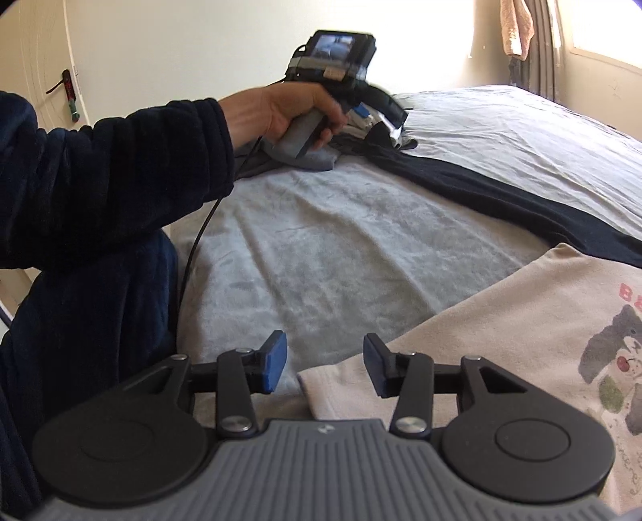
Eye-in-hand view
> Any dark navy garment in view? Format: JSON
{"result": true}
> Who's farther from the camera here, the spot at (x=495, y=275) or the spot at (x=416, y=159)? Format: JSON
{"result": "spot at (x=416, y=159)"}
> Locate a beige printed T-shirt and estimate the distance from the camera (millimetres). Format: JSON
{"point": [521, 332], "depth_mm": 186}
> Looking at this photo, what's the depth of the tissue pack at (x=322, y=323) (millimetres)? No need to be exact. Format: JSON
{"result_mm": null}
